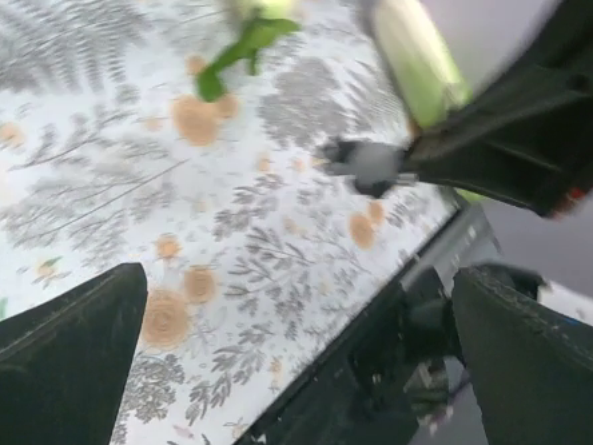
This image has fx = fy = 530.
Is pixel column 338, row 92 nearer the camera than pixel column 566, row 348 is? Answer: Nope
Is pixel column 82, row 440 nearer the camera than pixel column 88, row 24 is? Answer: Yep
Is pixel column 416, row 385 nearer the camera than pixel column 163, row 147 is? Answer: Nope
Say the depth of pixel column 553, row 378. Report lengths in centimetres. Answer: The camera is 9.0 cm from pixel column 553, row 378.
